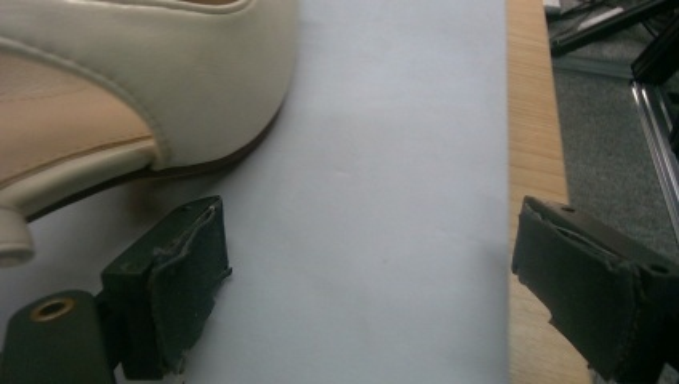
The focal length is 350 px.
1. How far does the surface at <457, 284> lie from the point of view of this shot? Roughly is fine. Answer in a sentence.
The surface at <457, 284> appears at a camera distance of 10 centimetres.
2. The surface at <506, 220> is how far from the camera? Roughly is fine. Answer in a sentence.
The z-distance from the camera to the surface at <506, 220> is 12 centimetres.
3. Figure out the depth difference between the surface at <646, 24> and the closer surface at <423, 122>
Roughly is fine. Answer in a sentence.
Relative to the surface at <423, 122>, the surface at <646, 24> is further back by 100 centimetres.
4. Does the surface at <373, 144> appear deeper in the image than the surface at <462, 64>? Return a boolean.
False
5. How far away from the viewer does the surface at <455, 188> sit? Roughly is fine. Answer in a sentence.
The surface at <455, 188> sits 12 centimetres from the camera.
